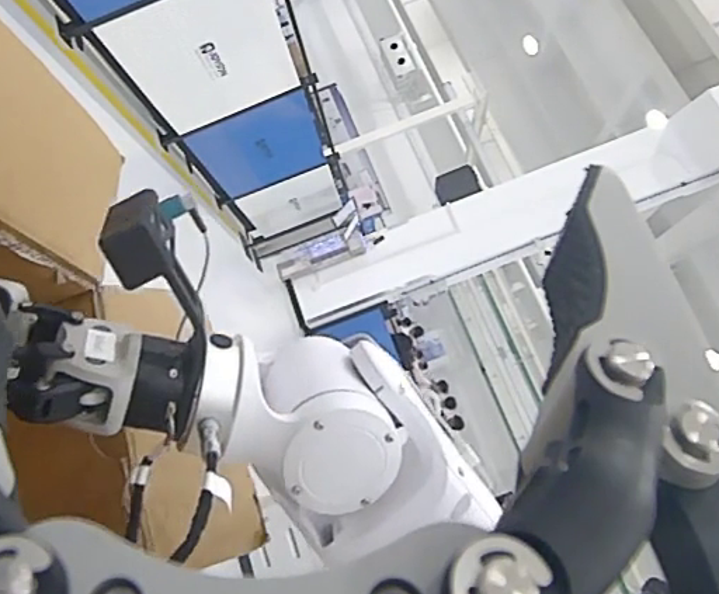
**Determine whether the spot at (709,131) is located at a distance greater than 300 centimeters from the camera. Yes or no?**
Yes

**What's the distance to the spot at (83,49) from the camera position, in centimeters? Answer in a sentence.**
In this image, the depth of the spot at (83,49) is roughly 310.6 centimeters.

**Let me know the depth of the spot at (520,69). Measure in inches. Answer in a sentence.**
From where the picture was taken, the spot at (520,69) is about 304.9 inches away.

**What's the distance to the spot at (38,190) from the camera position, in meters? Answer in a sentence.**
The spot at (38,190) sits 0.450 meters from the camera.

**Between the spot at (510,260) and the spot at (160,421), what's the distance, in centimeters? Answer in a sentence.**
The spot at (510,260) and the spot at (160,421) sit about 678.9 centimeters from each other.

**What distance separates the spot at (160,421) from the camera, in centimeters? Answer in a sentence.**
Along the camera's viewing axis, the spot at (160,421) is 41.4 centimeters out.

